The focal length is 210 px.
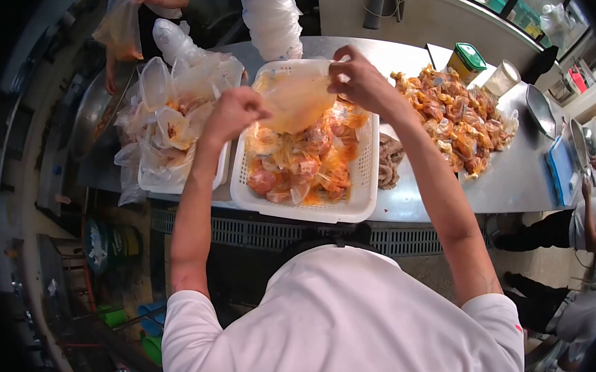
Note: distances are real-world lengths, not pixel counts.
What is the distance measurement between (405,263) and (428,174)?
1.398 m

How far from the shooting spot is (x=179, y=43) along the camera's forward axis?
56.9 cm

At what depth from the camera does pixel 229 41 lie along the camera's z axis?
63.74 inches

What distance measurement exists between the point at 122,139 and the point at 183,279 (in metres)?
0.798

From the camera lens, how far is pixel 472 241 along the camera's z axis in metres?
0.224

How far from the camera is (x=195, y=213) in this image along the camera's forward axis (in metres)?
0.307

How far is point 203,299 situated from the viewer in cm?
24.6

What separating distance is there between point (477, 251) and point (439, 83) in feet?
1.964

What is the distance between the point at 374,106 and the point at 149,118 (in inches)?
26.13

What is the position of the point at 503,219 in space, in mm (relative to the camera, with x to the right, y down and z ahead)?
(1745, 285, 1140)

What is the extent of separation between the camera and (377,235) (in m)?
1.402

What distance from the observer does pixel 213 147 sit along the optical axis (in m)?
0.296

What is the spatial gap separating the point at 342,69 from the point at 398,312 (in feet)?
1.137

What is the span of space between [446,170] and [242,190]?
1.454 feet

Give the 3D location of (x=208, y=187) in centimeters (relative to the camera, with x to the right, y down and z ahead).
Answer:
(-14.7, 0.2, 32.6)

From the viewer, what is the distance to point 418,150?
26.0 centimetres

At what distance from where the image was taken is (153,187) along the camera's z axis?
1.773 feet

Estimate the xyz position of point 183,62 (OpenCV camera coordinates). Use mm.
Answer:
(-371, -393, 518)
